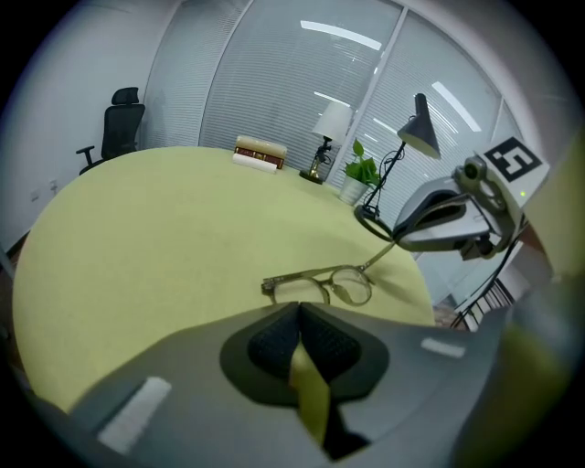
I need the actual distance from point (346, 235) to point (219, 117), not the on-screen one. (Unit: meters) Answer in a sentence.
It comes to 1.206 m.
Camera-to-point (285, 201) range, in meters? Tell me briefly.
0.310 m from the camera.
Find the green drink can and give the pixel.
I can't answer that: there isn't a green drink can in the photo.
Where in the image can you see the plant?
(364, 169)
